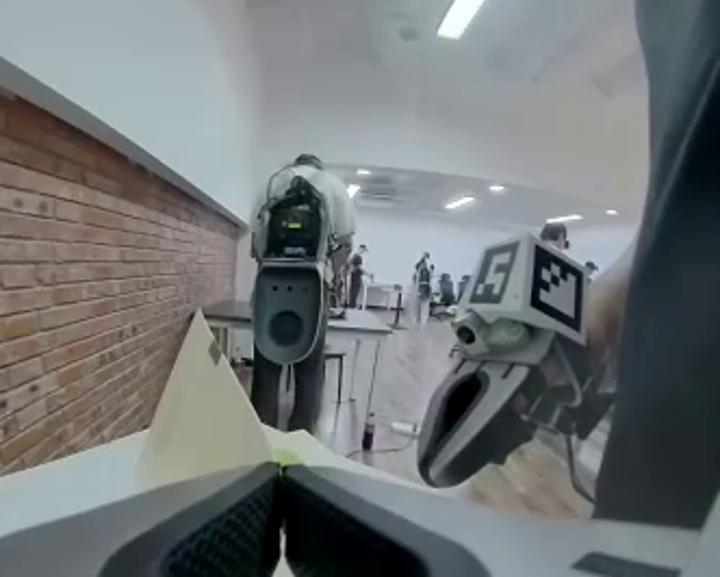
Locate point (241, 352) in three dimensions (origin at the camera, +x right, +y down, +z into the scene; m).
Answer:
(-1.175, 0.652, 3.107)

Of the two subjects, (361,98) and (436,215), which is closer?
(361,98)

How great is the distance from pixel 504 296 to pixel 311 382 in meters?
1.56

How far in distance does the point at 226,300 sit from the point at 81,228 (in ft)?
6.03

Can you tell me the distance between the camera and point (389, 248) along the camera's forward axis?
228.47 inches

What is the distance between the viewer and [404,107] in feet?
10.91

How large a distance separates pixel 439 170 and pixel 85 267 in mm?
3401

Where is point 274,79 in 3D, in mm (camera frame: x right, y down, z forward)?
(-799, -2245, 3093)

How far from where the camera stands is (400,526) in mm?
69

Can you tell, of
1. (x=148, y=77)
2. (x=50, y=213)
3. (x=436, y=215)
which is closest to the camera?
(x=50, y=213)

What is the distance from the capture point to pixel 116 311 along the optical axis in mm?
949

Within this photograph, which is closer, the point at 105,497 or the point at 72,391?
the point at 105,497

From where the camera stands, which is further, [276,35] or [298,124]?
[298,124]

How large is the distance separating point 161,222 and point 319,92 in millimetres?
2624

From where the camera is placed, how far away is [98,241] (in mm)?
823

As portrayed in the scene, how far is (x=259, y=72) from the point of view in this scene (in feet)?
9.08

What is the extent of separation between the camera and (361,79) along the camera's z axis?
321.4cm

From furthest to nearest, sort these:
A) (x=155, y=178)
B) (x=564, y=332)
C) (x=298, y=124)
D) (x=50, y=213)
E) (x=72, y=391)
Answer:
1. (x=298, y=124)
2. (x=155, y=178)
3. (x=72, y=391)
4. (x=50, y=213)
5. (x=564, y=332)

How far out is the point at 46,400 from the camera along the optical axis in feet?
1.89

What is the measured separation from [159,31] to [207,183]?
31.77 inches

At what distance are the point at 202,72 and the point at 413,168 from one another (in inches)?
97.88

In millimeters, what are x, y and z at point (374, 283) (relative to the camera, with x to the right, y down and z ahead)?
(253, -97, 5896)

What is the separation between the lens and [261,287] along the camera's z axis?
1.41m
